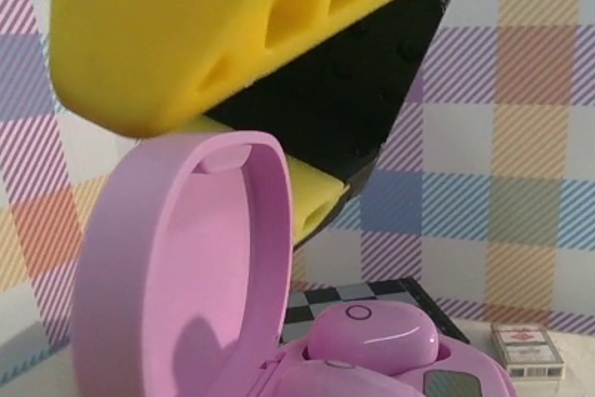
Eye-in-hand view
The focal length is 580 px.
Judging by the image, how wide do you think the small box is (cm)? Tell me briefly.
6.0 centimeters, roughly.

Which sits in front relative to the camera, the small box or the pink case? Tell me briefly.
Pretty sure it's the pink case.

